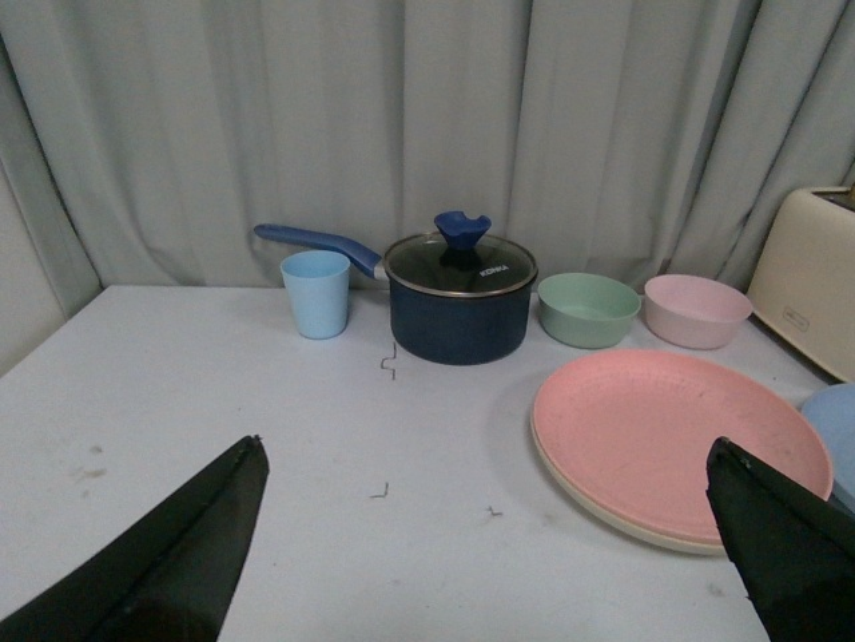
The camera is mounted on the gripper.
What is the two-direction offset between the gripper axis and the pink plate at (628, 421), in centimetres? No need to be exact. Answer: 18 centimeters right; 25 centimeters down
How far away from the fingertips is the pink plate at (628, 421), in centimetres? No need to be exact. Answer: 43 centimeters
